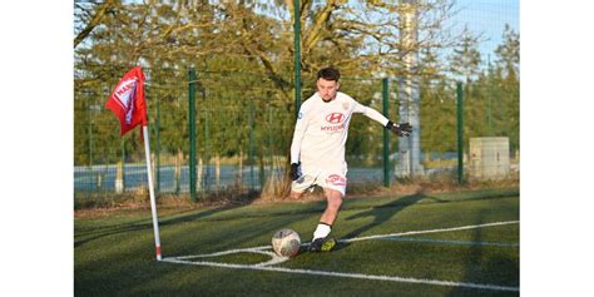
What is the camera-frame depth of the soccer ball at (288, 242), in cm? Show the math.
Edge pixels: (271, 242), (301, 242)
Actual size parallel to the image plane: about 29.4 cm
Size in the image = 301 - 271 = 30 px
Focal length: about 950 px
Distance = focal length * actual size / size in the image = 950 * 29.4 / 30 = 931.0 cm
